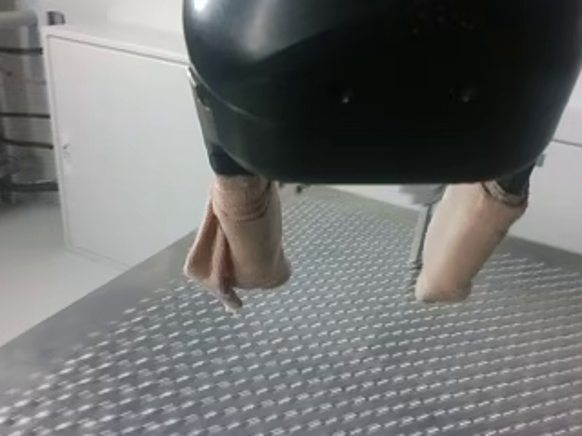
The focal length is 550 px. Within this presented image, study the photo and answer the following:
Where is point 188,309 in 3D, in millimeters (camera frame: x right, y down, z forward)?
(-97, 87, 526)

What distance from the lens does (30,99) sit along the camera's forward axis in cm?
200.4

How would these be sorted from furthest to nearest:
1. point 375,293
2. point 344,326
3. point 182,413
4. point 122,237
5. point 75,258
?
point 75,258 > point 122,237 > point 375,293 > point 344,326 > point 182,413

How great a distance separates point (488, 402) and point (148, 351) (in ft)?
0.931

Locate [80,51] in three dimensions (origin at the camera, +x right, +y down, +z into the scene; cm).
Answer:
(-54.9, -43.6, 150.8)

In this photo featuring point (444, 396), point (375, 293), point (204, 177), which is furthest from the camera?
point (204, 177)

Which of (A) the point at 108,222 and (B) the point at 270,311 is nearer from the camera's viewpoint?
(B) the point at 270,311

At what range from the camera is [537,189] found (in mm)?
1066

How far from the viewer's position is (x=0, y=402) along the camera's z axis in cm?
40.9

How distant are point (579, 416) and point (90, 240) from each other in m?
1.607

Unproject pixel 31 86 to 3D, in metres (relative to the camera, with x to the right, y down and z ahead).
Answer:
(-0.887, -0.452, 1.979)

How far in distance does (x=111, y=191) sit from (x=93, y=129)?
7.16 inches

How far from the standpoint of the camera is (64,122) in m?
1.644

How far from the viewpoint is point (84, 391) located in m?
0.424

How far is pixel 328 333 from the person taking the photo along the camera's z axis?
0.502 m

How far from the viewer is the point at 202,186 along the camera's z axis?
147.5 centimetres

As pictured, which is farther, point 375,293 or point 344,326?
point 375,293

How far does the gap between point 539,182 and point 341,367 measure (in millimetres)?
772

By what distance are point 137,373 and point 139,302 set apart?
0.321 ft

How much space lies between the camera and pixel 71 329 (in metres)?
0.489

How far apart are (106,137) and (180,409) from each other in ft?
4.250

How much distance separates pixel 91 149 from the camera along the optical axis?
1.630m
